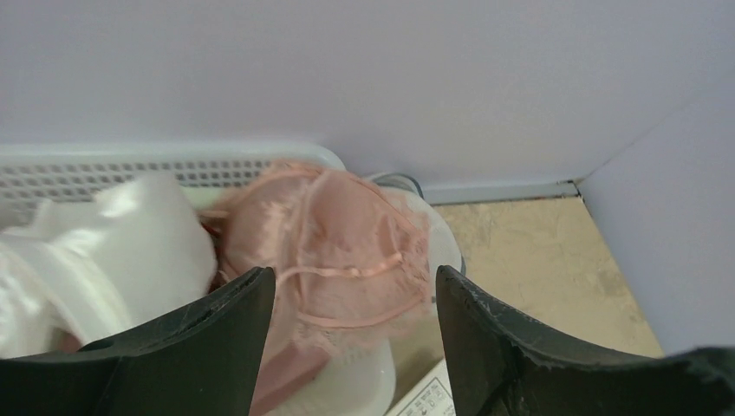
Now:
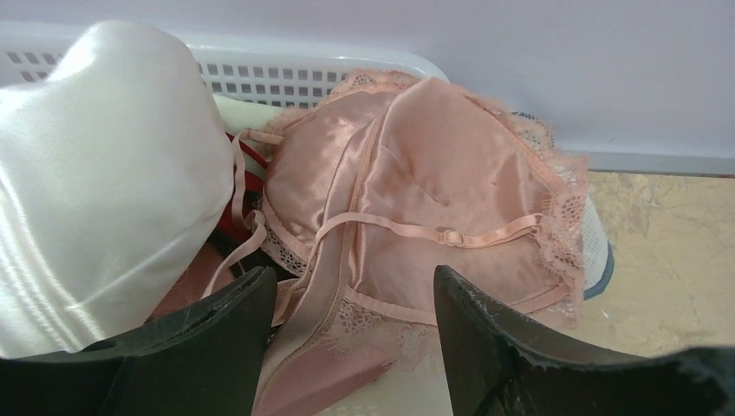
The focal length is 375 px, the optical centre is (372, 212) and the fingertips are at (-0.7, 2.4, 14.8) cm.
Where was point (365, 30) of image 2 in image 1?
[279, 132]
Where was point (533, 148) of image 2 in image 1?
[397, 209]
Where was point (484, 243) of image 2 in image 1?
[373, 273]
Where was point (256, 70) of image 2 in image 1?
[199, 164]
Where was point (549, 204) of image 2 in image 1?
[408, 245]
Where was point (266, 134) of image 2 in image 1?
[215, 212]
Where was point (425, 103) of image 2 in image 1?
[329, 189]
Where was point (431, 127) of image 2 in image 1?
[332, 206]
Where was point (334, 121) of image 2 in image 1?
[268, 204]
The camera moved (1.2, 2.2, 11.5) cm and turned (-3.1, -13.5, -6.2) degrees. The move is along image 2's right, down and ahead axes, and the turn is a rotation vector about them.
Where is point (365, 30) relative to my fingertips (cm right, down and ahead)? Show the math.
In image 1: (279, 132)
Lens distortion: small
Without the rotation = (279, 132) rotated by (3.1, 13.5, 6.2) degrees = (378, 108)
Parallax in y = 108 − 30 = 78 px
Pixels from centre = 108 − 212 = -104 px
Depth = (focal length × move down − pixels from centre × move ahead) / parallax = (375 × 2.2 − (-104) × 11.5) / 78 = (825 − (-1196)) / 78 = 2021 / 78 = 25.9 cm
Right of the camera = (x − centre x) × depth / focal length = (365 − 372) × 25.9 / 375 = -0.5 cm
Down from the camera = (y − centre y) × depth / focal length = (30 − 212) × 25.9 / 375 = -12.6 cm
From the fingertips = (right, down, depth) − fingertips = (-0.5, -12.6, 25.9) − (-0.7, 2.4, 14.8) = (0.2, -15.0, 11.1) cm
Between the fingers? no
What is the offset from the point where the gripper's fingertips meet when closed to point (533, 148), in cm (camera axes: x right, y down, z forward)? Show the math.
In image 1: (397, 209)
Lens distortion: small
Without the rotation = (397, 209) rotated by (3.1, 13.5, 6.2) degrees = (490, 196)
Parallax in y = 196 − 148 = 48 px
Pixels from centre = 196 − 212 = -16 px
Depth = (focal length × move down − pixels from centre × move ahead) / parallax = (375 × 2.2 − (-16) × 11.5) / 48 = (825 − (-184)) / 48 = 1009 / 48 = 21.0 cm
Right of the camera = (x − centre x) × depth / focal length = (533 − 372) × 21.0 / 375 = 9.0 cm
Down from the camera = (y − centre y) × depth / focal length = (148 − 212) × 21.0 / 375 = -3.6 cm
From the fingertips = (right, down, depth) − fingertips = (9.0, -3.6, 21.0) − (-0.7, 2.4, 14.8) = (9.7, -6.0, 6.2) cm
Between the fingers? no
